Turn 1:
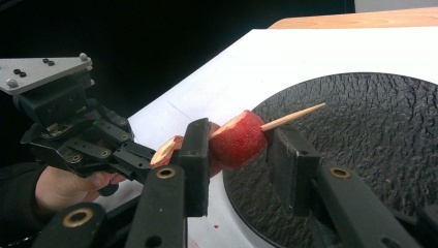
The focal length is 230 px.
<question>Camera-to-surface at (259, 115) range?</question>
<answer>Along the camera's viewing axis, the surface at (259, 115) is 278 mm out.</answer>
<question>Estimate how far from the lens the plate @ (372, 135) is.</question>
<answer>In this image, the depth of the plate @ (372, 135) is roughly 201 mm.</answer>
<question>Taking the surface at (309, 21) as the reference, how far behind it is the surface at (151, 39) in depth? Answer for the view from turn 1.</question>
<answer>Behind the surface at (309, 21), at a greater camera distance, sits the surface at (151, 39), by 181 mm.</answer>
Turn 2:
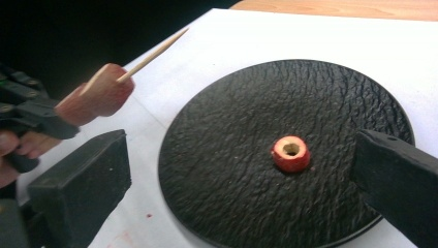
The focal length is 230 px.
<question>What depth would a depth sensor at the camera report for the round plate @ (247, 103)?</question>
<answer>The estimated depth of the round plate @ (247, 103) from the camera is 248 mm.</answer>
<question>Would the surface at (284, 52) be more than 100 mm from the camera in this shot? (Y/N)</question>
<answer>Y.</answer>
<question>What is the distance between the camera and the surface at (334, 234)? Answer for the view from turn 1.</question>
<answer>The depth of the surface at (334, 234) is 61 mm.</answer>
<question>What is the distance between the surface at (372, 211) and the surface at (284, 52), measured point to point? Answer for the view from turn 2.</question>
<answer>The actual distance between the surface at (372, 211) and the surface at (284, 52) is close to 245 mm.</answer>
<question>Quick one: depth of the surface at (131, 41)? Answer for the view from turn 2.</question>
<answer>Looking through the camera, the surface at (131, 41) is about 600 mm away.</answer>
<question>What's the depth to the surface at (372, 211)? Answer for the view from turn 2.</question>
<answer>The estimated depth of the surface at (372, 211) from the camera is 129 mm.</answer>
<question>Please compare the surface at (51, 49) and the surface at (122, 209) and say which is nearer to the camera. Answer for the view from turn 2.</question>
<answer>Comparing how far the surface at (51, 49) and the surface at (122, 209) are from the camera, the nearer is the surface at (122, 209).</answer>
